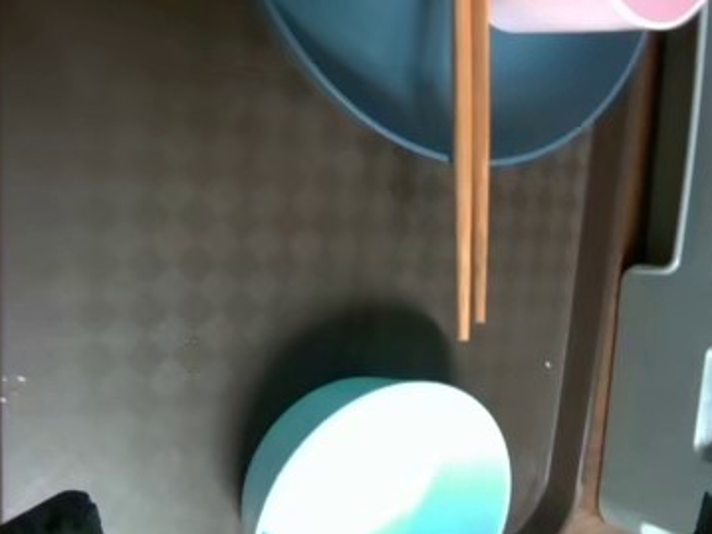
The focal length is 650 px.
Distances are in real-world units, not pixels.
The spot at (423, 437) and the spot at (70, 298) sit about 16 cm from each other.
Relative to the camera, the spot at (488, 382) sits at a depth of 33 cm.
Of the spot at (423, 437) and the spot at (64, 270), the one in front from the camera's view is the spot at (64, 270).
